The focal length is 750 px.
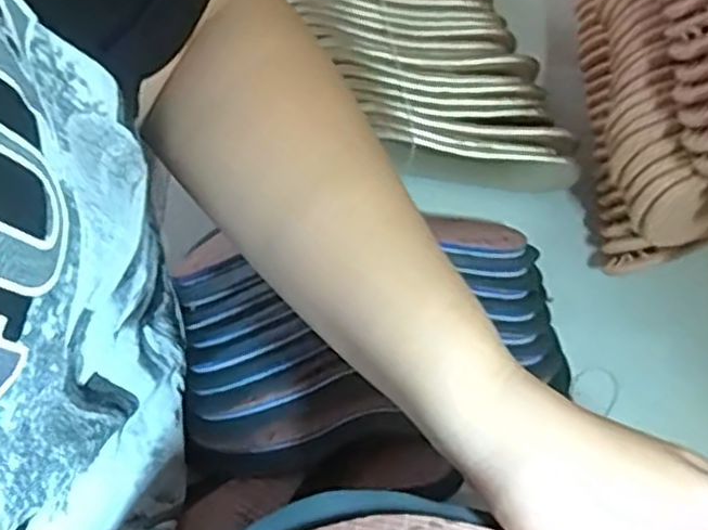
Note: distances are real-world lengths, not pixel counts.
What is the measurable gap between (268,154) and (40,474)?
151 mm

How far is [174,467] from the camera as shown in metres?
0.404

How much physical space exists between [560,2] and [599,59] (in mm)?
104

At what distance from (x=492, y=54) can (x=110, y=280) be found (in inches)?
13.65

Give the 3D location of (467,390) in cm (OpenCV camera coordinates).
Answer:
(4.1, 4.6, 27.5)

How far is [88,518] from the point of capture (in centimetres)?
31.7

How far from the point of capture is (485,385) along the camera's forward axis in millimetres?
276

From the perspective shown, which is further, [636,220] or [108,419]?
[636,220]

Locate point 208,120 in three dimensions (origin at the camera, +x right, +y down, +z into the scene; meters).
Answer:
(-0.061, -0.059, 0.319)

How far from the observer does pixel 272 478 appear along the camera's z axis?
16.46 inches

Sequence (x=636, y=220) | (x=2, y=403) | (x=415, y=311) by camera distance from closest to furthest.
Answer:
(x=2, y=403), (x=415, y=311), (x=636, y=220)

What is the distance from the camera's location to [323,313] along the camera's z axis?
0.314 m

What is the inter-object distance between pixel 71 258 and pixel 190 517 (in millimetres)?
213

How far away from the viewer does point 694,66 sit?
1.361 feet

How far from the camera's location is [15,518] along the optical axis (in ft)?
0.751

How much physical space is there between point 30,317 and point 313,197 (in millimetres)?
121

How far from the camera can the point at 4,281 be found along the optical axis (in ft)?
0.699

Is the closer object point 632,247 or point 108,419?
point 108,419

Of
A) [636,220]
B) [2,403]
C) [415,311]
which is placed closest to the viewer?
[2,403]

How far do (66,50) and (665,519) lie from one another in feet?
0.865

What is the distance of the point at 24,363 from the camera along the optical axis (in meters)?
0.232

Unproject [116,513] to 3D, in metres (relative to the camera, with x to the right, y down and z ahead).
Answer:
(-0.114, 0.119, 0.341)
